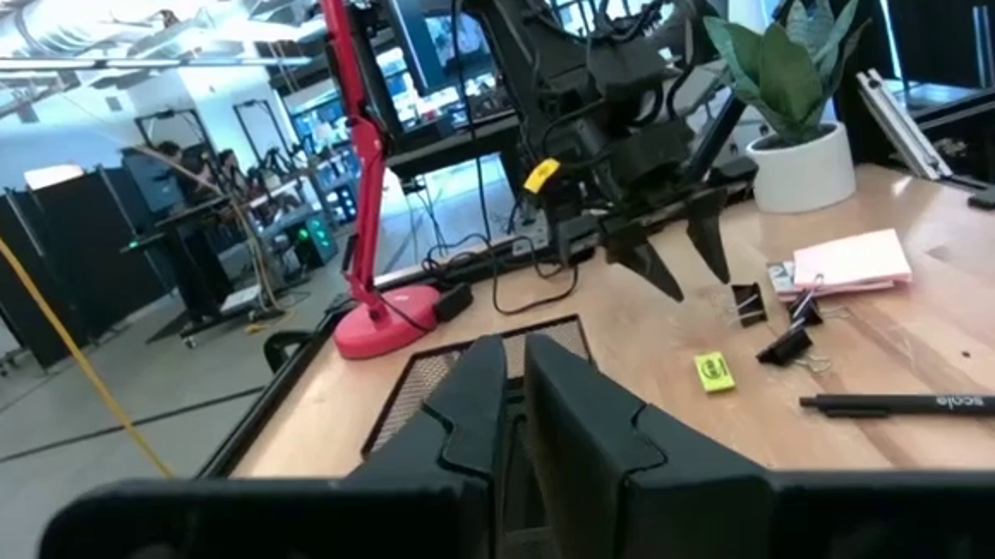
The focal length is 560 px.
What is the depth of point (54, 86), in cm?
457.8
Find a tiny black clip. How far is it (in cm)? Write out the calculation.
Position in the image: (791, 343)
Edges: (769, 363), (805, 334)
Span in pixels = sqrt((805 - 769)^2 + (363 - 334)^2) = 46 px
Actual span: about 3.2 cm
Depth = focal length * actual span / span in pixels = 560 * 3.2 / 46 = 39.0 cm
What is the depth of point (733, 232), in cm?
60.6
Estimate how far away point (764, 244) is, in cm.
55.2
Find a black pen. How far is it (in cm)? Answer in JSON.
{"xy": [841, 405], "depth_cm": 31.9}
